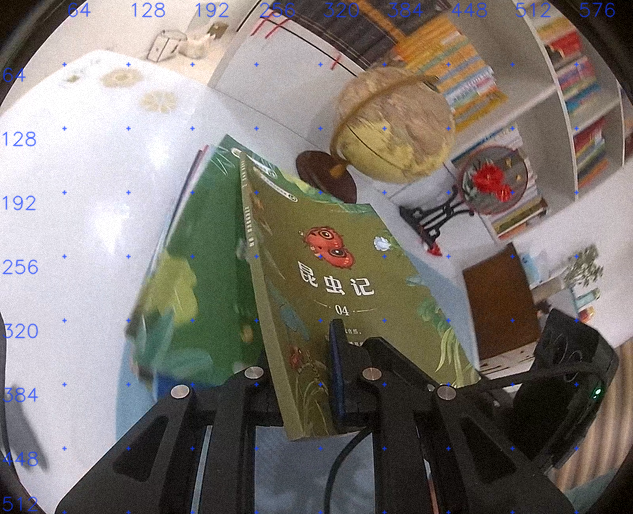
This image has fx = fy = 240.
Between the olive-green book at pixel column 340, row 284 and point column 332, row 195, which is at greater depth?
Point column 332, row 195

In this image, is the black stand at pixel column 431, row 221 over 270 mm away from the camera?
Yes

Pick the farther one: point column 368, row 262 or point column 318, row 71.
Point column 318, row 71

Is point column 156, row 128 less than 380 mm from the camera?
Yes

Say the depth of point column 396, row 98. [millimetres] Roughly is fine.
228 mm

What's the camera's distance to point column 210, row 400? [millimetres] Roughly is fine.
69 mm

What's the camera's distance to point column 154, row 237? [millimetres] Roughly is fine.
193 mm

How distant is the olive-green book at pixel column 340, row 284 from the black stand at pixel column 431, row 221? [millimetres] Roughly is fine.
526 mm

